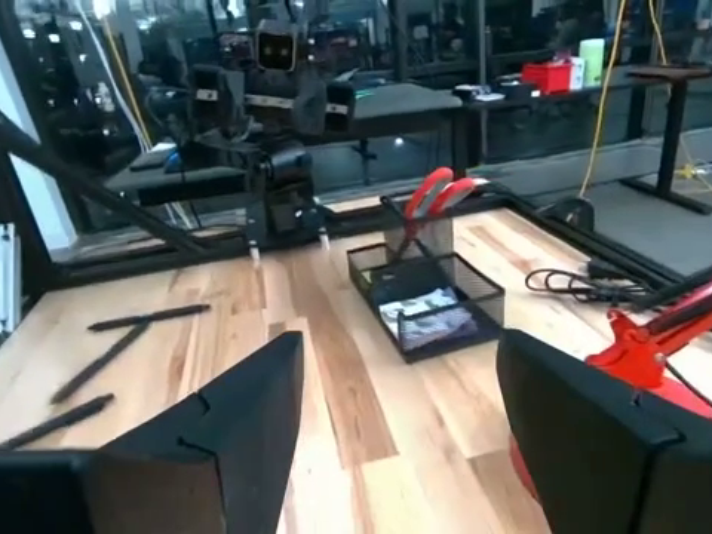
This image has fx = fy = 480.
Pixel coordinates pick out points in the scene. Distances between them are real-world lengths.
Question: How far from pixel [484, 85] is pixel [190, 184]? Reply in plain English.
Answer: Somewhere around 6 ft.

Question: Next: pixel [484, 85] or pixel [80, 123], which is closer to the camera? Reply in plain English.
Answer: Pretty sure it's pixel [484, 85].

Question: Find out if pixel [190, 184] is farther than 1 ft from the camera
Answer: Yes.

Question: Is it the case that pixel [153, 48] is closer to the camera than pixel [625, 232]?
Answer: No.

Question: Report the depth value at pixel [198, 198]. Reply in plain English.
Answer: Around 3 ft.

